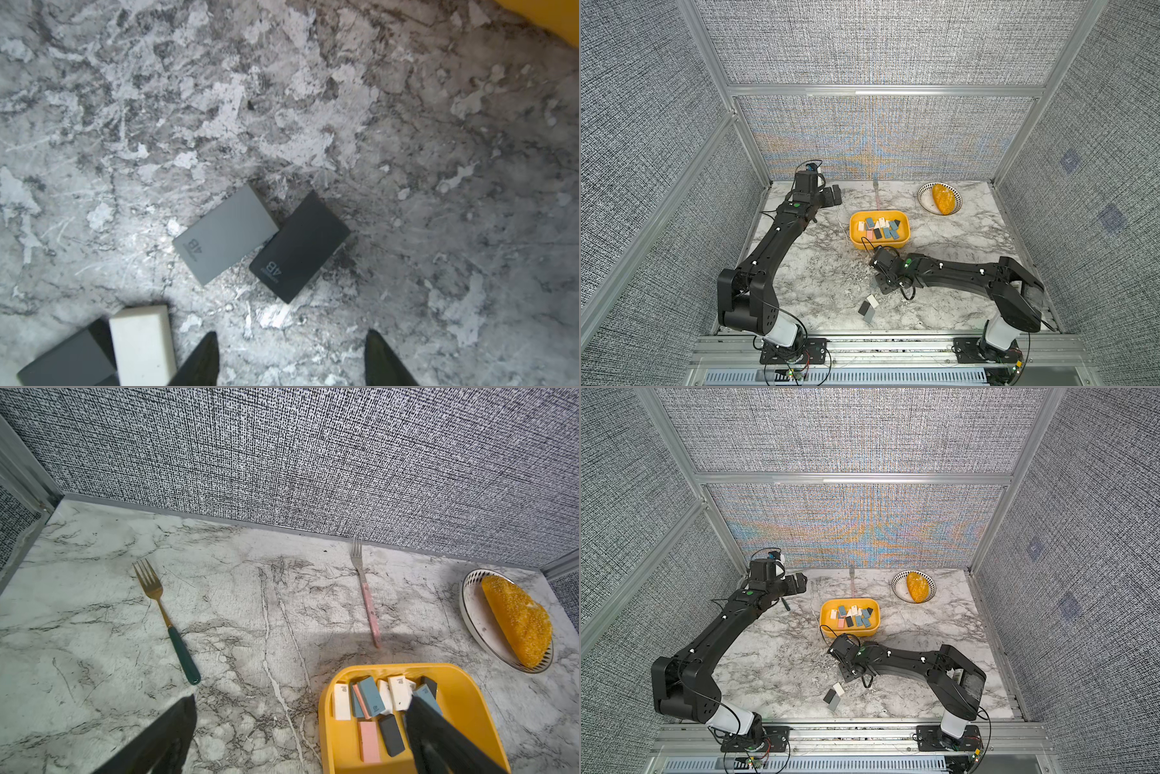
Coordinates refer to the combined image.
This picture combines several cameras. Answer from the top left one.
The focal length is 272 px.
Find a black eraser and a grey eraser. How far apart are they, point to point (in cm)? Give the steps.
Black eraser: pixel (299, 249), depth ≈ 12.6 cm
Grey eraser: pixel (225, 235), depth ≈ 12.6 cm
Offset in the image plane ≈ 3.5 cm
Depth offset = 12.6 − 12.6 = 0.0 cm
Distance = √(offset in the image plane² + depth offset²) = √(3.5² + 0.0²) = 3.5 cm
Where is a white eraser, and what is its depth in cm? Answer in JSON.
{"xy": [143, 354], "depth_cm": 13.3}
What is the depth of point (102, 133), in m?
0.133
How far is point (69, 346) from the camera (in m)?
0.133
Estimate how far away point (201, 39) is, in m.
0.128
